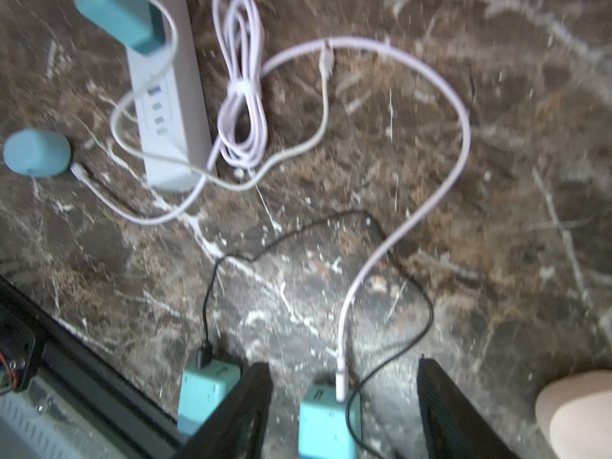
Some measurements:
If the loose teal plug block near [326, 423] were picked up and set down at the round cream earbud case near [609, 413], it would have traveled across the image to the right.
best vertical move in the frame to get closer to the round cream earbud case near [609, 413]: down
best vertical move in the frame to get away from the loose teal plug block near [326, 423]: up
